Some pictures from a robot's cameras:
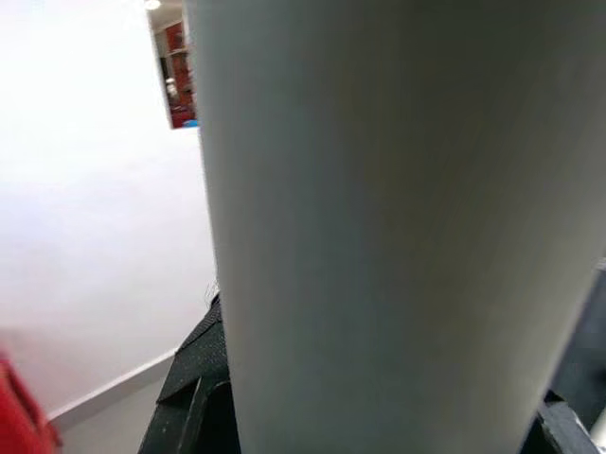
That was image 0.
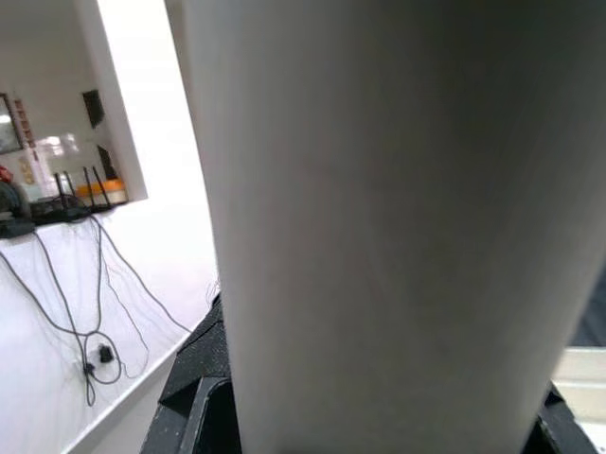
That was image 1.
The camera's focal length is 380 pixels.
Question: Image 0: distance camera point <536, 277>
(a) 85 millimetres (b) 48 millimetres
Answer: b

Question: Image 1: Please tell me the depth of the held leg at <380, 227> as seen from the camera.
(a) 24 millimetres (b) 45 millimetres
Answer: b

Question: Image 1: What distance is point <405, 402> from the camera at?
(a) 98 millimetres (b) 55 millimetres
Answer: b

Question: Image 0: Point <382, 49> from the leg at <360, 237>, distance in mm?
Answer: 20 millimetres.

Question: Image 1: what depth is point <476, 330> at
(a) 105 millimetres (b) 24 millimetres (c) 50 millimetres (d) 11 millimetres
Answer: c

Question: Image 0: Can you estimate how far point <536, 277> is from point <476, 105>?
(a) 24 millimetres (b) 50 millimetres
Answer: a

